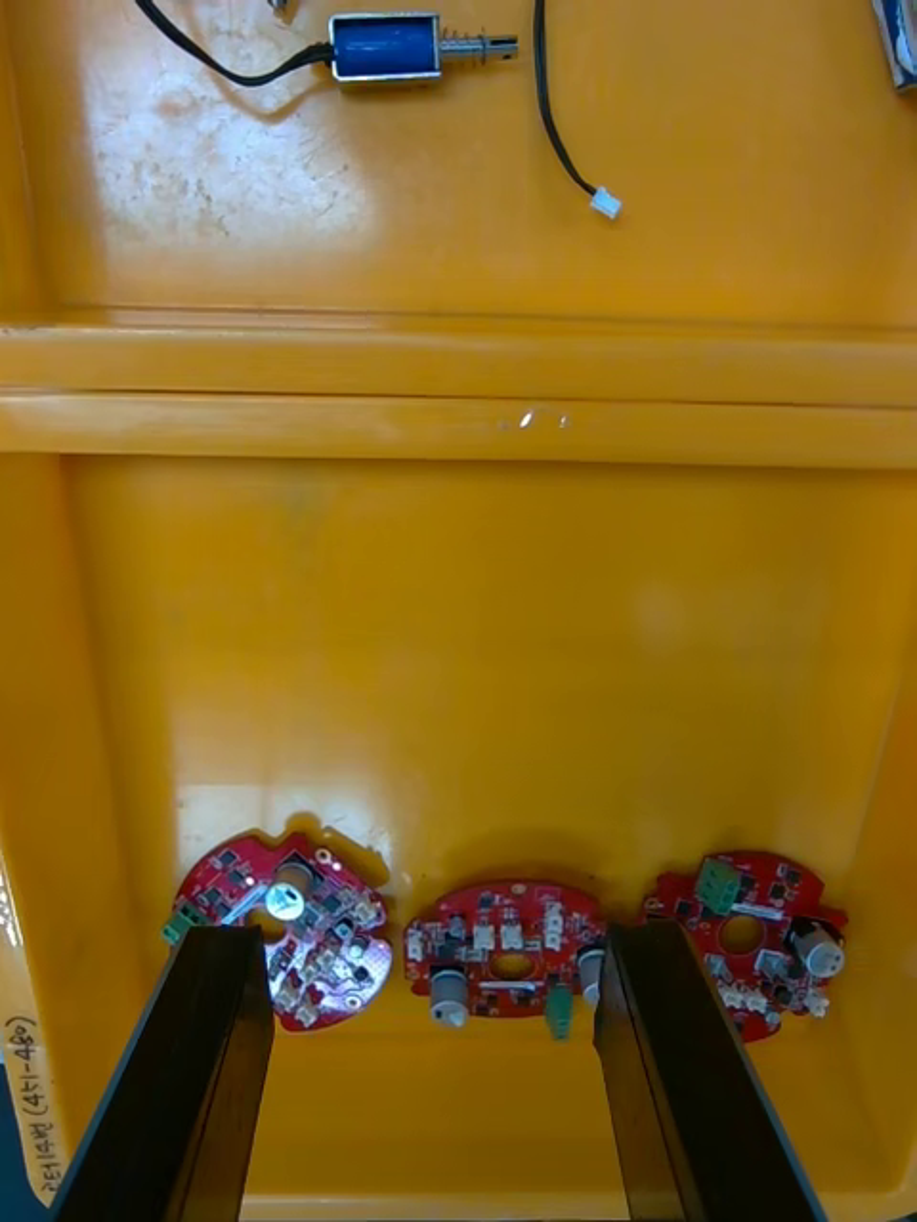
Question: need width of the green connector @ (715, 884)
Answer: 0.017 metres

